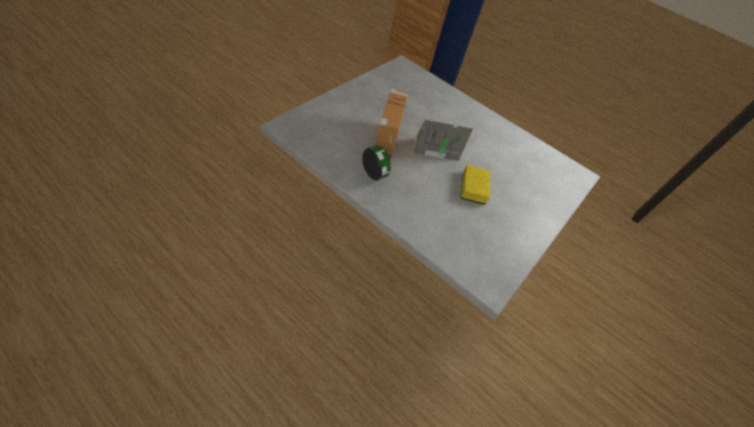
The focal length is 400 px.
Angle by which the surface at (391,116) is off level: 0 degrees
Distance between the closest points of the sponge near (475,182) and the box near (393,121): 0.199 meters
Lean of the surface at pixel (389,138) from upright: 0 degrees
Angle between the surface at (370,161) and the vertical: 0 degrees
